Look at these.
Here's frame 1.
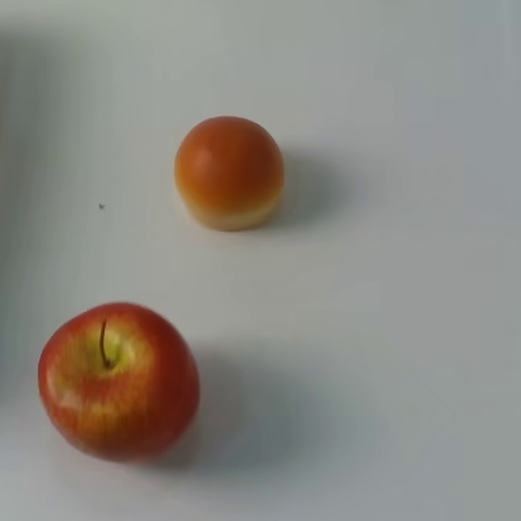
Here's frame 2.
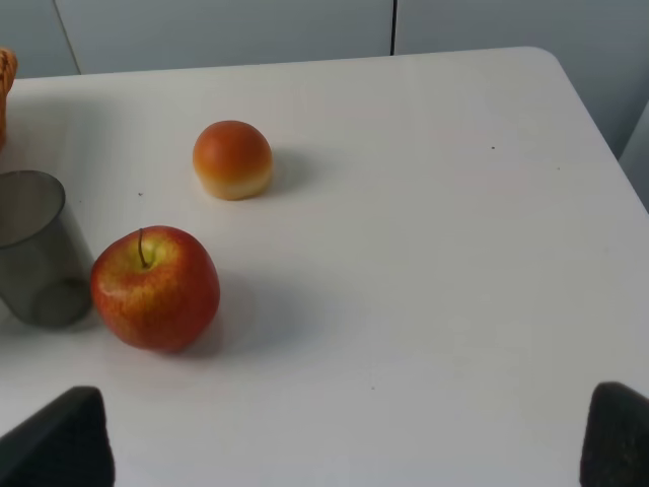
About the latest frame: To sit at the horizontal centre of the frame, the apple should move right.
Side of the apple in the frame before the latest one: left.
